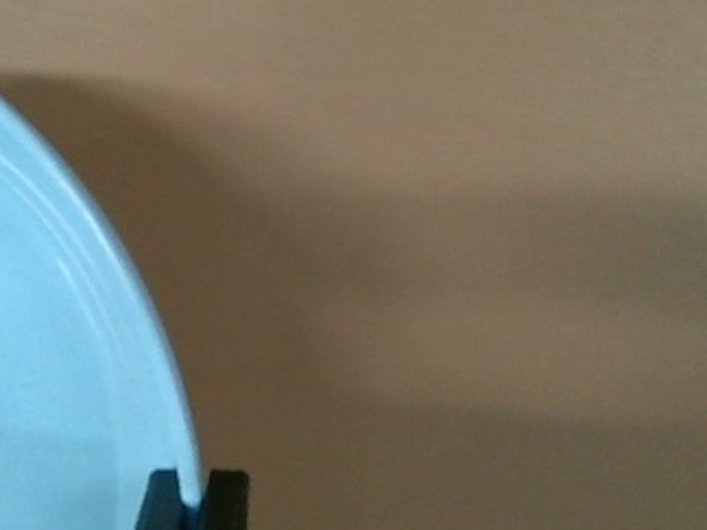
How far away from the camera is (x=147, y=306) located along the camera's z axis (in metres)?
0.159

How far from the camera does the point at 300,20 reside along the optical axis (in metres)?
0.228

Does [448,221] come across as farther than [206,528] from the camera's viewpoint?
Yes

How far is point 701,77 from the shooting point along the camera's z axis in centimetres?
23.5

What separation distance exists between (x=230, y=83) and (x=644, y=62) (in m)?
0.112

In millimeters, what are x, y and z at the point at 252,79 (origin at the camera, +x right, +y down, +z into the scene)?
(-28, -51, 230)

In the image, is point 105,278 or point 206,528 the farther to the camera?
point 105,278

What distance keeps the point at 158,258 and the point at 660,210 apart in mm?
141

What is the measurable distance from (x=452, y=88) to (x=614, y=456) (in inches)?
4.57

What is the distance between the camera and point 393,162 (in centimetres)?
23.6

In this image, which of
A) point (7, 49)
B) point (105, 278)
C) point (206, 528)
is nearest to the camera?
point (206, 528)

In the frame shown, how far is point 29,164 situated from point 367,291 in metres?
0.107

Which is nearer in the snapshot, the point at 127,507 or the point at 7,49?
the point at 127,507

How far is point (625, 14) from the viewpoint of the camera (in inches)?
9.11

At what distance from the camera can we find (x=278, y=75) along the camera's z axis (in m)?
0.230

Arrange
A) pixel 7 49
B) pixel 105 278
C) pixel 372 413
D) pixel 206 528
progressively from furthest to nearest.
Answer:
1. pixel 372 413
2. pixel 7 49
3. pixel 105 278
4. pixel 206 528

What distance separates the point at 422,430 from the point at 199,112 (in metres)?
0.112

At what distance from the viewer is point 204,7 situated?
8.90 inches

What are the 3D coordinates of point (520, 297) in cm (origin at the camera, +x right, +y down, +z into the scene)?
(4.6, 0.9, 24.6)

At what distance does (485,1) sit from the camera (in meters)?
0.229

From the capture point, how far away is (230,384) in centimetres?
24.7

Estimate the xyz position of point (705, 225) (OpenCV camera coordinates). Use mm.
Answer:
(96, -11, 243)

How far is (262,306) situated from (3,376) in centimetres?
8.0
